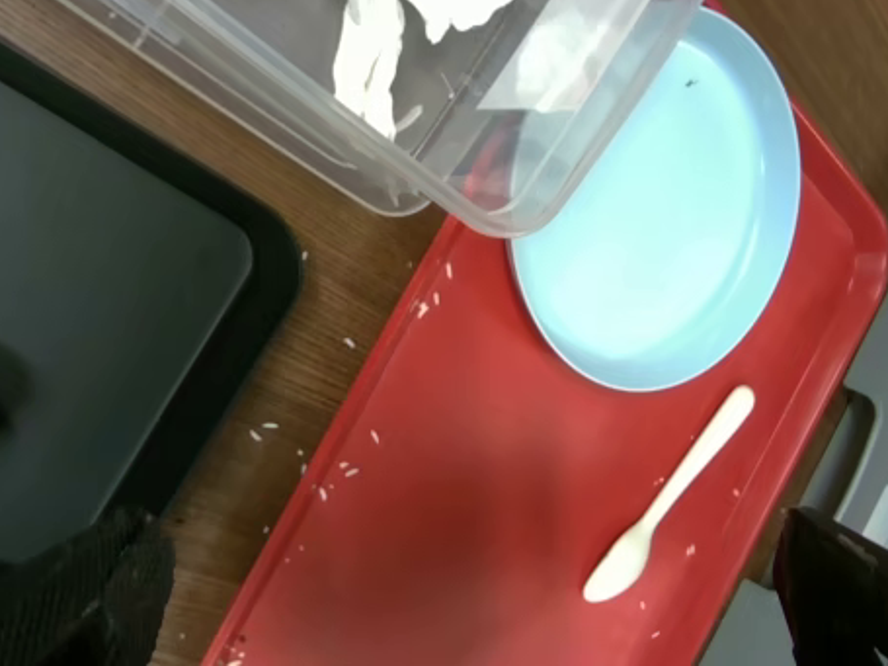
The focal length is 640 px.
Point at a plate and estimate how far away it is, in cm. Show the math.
Location: (648, 272)
Opposite edges: (567, 363), (786, 95)
Apparent size = √((786 − 567)² + (363 − 95)²) = 346 px
Real size ≈ 18.2 cm
Distance from the camera = focal length × real size ÷ apparent size = 640 × 18.2 ÷ 346 = 33.7 cm
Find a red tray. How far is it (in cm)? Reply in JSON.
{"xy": [426, 561], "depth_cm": 30.7}
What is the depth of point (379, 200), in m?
0.260
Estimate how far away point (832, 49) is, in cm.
37.0
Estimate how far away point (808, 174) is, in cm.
37.6
